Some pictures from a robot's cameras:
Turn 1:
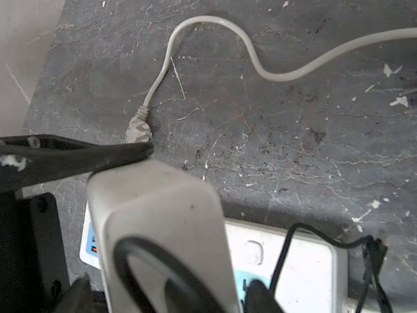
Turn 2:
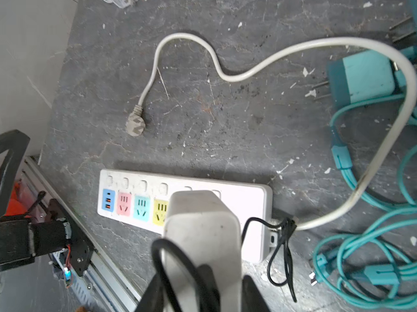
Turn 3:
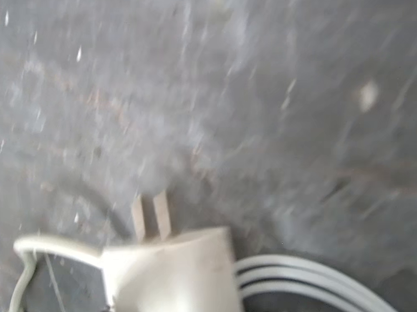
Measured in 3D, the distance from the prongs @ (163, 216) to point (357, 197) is seven centimetres.
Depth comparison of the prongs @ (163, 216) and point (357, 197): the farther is the prongs @ (163, 216).
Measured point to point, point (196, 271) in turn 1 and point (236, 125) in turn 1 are twenty-six centimetres apart.
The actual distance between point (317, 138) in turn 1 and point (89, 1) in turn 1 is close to forty-six centimetres.
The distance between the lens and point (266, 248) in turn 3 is nine centimetres.
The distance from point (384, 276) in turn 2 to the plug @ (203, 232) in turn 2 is nineteen centimetres.
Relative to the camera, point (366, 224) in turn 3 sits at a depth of eight centimetres.
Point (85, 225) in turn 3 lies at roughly fourteen centimetres from the camera.
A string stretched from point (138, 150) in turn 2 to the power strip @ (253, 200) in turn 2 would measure twenty-three centimetres.
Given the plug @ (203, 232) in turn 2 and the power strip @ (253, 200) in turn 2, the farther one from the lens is the power strip.
